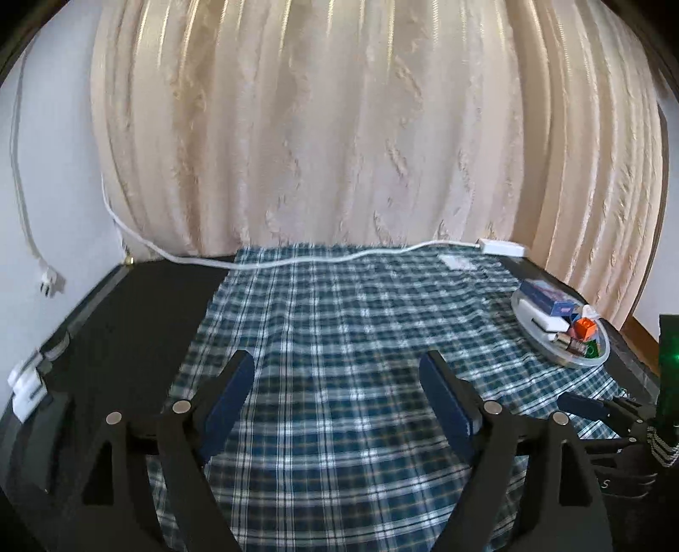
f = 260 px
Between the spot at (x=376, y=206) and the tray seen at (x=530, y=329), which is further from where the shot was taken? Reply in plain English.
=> The spot at (x=376, y=206) lies farther out.
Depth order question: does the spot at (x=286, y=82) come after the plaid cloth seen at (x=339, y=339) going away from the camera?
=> Yes
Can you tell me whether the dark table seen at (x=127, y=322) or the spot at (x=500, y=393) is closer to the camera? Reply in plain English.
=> Should be the spot at (x=500, y=393).
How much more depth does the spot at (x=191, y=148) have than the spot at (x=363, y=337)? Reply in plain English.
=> About 10.9 centimeters.
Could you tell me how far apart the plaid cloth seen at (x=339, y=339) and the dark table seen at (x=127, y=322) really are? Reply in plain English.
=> 37.2 centimeters
